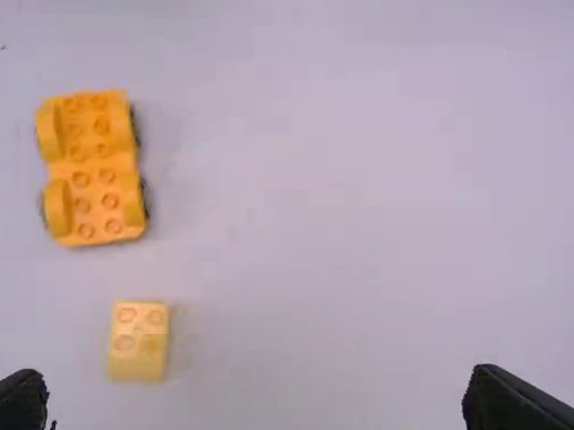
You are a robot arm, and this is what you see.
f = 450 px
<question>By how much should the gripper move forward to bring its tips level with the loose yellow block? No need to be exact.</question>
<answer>5 in</answer>
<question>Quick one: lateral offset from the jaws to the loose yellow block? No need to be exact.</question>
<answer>3 in left</answer>
